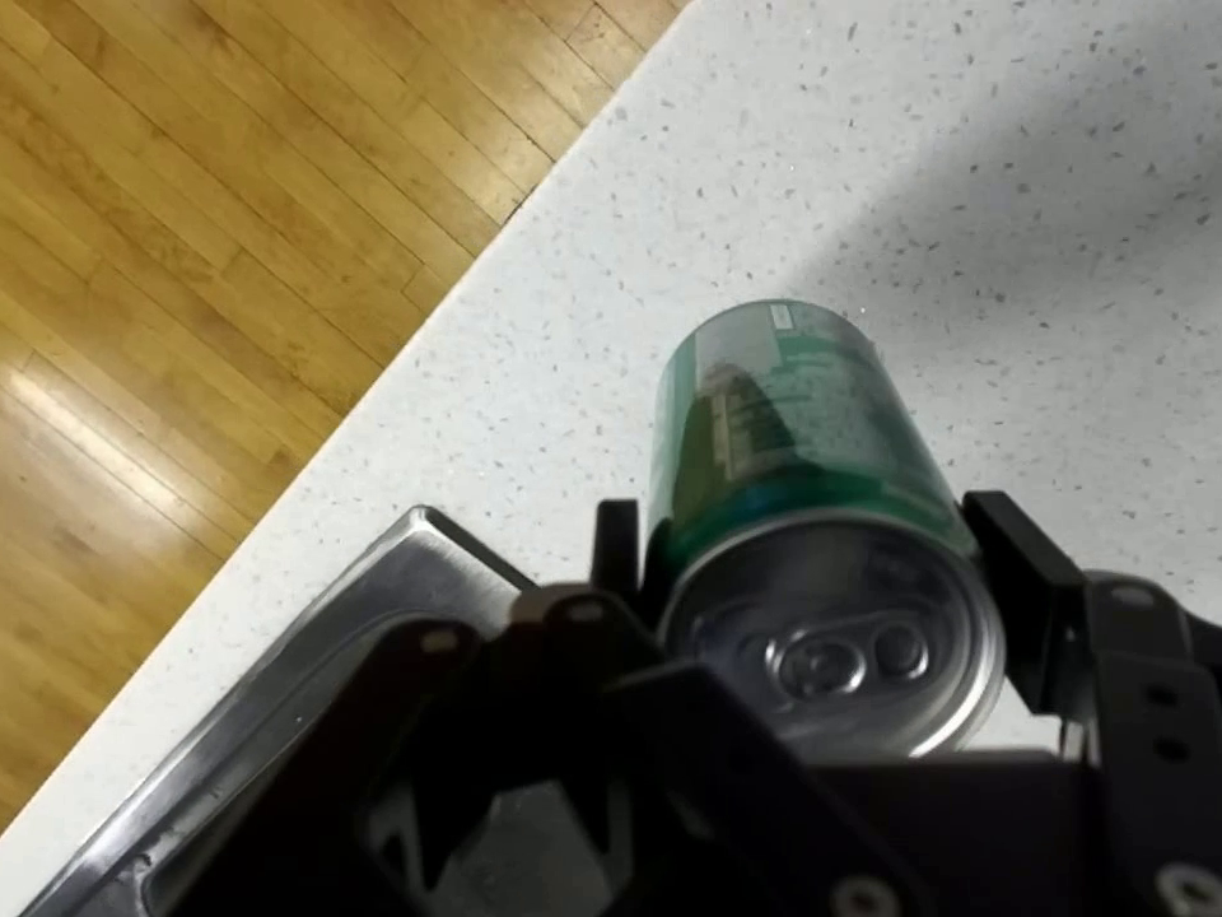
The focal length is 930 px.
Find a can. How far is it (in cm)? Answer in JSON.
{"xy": [812, 552], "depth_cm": 13.5}
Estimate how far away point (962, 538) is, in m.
0.138
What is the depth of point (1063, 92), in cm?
25.9
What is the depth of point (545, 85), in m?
1.105
